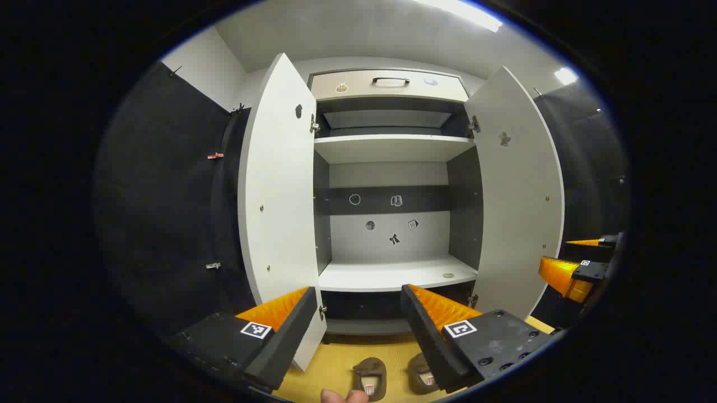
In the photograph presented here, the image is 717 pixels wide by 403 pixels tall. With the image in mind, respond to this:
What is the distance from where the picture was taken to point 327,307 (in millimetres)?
565

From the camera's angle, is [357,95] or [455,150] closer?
[357,95]

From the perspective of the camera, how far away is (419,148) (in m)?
0.531

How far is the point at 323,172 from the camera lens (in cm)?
63.3

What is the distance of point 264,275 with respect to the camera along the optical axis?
8.23 inches

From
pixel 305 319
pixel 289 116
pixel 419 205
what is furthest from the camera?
pixel 419 205

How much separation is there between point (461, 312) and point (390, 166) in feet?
2.224

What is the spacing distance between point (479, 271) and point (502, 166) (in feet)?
1.047

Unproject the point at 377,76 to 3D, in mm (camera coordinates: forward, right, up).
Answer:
(407, 57, 438)

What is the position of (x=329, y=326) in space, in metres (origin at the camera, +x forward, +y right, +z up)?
(0.444, -0.094, -0.445)

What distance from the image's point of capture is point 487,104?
11.81 inches

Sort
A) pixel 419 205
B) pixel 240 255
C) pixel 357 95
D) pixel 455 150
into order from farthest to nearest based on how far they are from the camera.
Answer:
pixel 240 255 → pixel 419 205 → pixel 455 150 → pixel 357 95

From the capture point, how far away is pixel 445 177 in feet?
2.268

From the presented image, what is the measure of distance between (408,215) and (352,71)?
0.635 m

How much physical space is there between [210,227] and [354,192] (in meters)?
0.895

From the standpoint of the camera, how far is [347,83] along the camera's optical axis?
1.363ft

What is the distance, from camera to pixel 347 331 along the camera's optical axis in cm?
41.6

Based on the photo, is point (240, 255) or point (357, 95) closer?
point (357, 95)

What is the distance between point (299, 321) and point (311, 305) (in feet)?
0.105

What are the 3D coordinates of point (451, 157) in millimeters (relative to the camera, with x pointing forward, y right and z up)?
(601, 357, 206)

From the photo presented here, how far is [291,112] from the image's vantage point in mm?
303

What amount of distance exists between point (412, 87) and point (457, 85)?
163 mm

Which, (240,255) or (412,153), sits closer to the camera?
(412,153)
